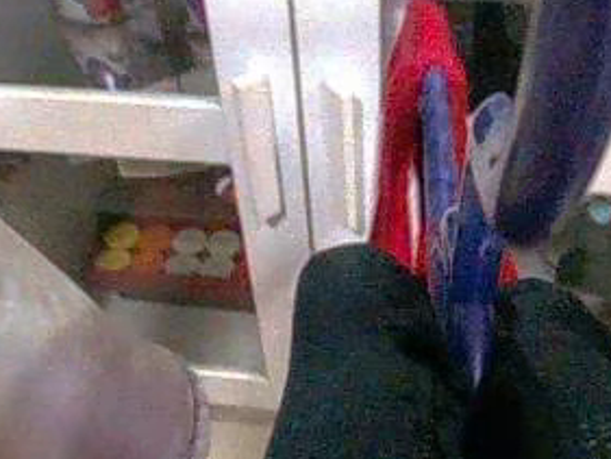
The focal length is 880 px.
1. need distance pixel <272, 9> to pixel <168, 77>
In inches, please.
About 7.1 in, straight-line.
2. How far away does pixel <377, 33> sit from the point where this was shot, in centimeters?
60.2 cm from the camera.
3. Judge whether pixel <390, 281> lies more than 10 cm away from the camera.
no
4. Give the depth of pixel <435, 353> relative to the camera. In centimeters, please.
Estimated at 7.2 cm.
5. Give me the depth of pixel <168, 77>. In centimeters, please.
75.5 cm from the camera.
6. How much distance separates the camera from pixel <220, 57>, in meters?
0.640 m, roughly.
